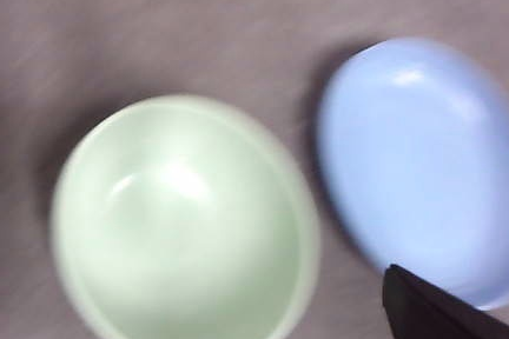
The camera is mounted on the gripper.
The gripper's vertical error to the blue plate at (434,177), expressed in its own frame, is 9 centimetres down.
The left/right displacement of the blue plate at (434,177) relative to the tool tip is 18 centimetres right.
